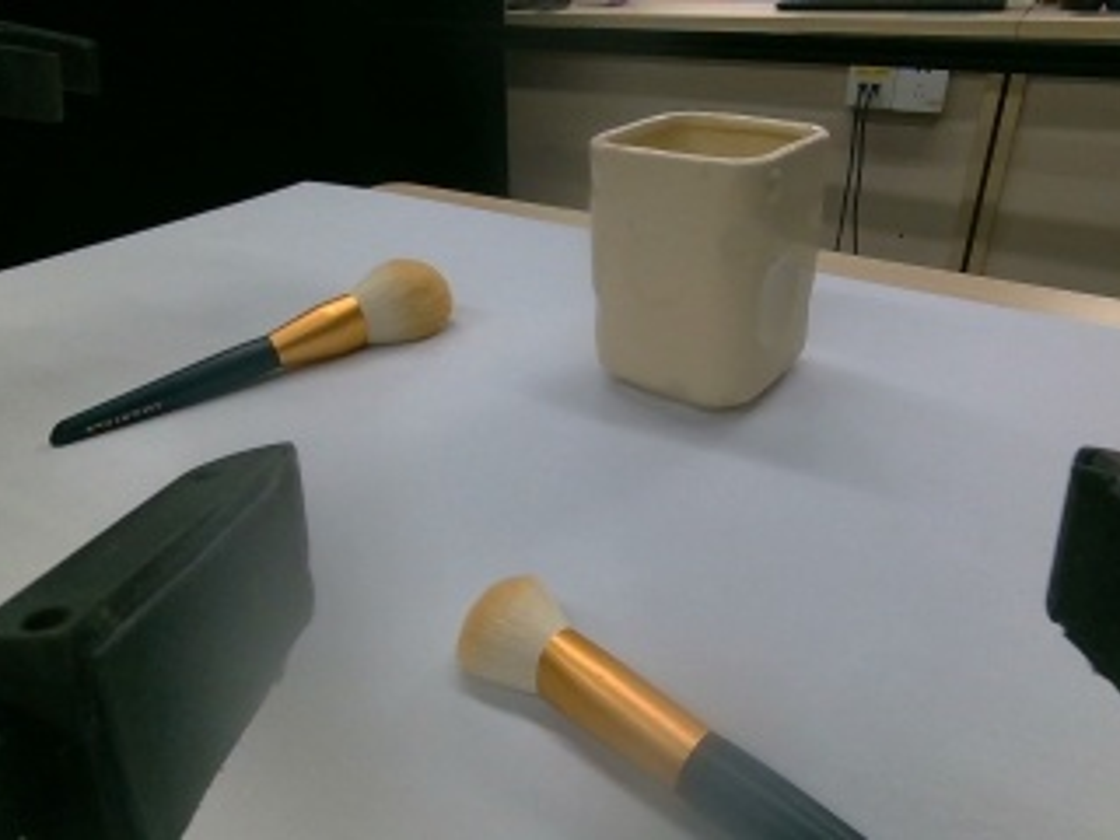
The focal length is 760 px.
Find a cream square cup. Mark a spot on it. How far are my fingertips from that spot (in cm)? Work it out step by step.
Where the fingertips would meet: pixel (667, 462), depth ≈ 11.2 cm
Cream square cup: pixel (708, 257), depth ≈ 29.1 cm
Forward = object depth − fingertip depth = 29.1 − 11.2 = 17.9 cm
Right of the fingertips ≈ 3.0 cm
Down from the fingertips ≈ -6.8 cm
Total distance = √(forward² + right² + down²) = √(17.9² + 3.0² + (-6.8)²) = 19.4 cm
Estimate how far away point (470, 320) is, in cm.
42.4
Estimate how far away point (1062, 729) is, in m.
0.19
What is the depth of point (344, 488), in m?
0.29
